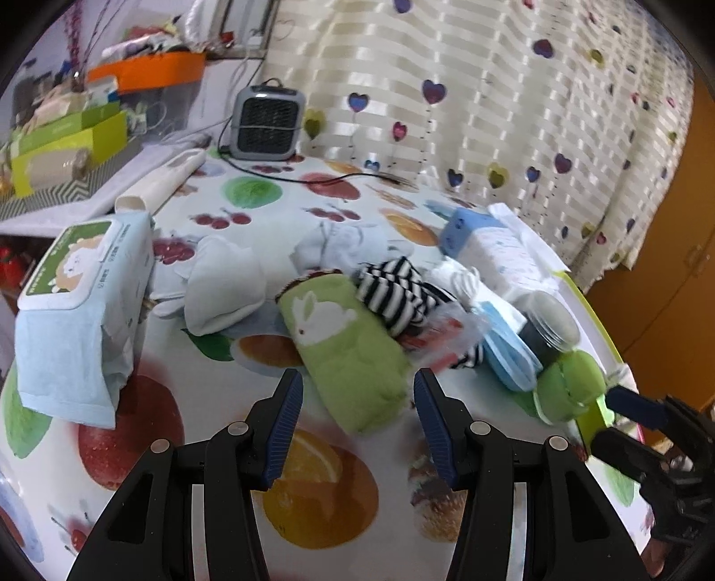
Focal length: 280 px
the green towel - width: 5 cm.
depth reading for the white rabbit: 17 cm.
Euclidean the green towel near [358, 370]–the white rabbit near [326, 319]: 4 cm.
